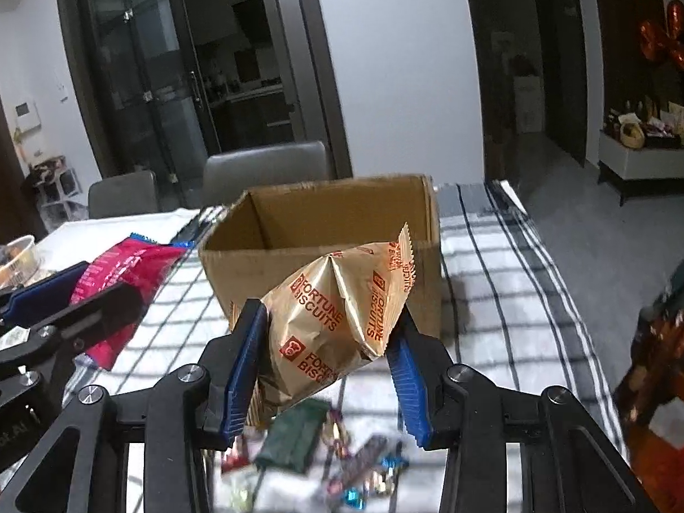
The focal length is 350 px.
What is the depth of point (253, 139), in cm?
364.0
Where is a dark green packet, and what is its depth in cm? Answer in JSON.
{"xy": [289, 445], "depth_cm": 26.7}
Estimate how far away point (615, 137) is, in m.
1.582
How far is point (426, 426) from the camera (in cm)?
6.4
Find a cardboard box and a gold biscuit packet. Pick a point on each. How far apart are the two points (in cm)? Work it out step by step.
Cardboard box: at (273, 231), depth ≈ 47.3 cm
Gold biscuit packet: at (333, 312), depth ≈ 10.7 cm
Difference in the image plane ≈ 7.3 cm
Depth difference = 47.3 - 10.7 = 36.6 cm
Distance = √(difference in the image plane² + depth difference²) = √(7.3² + 36.6²) = 37.3 cm
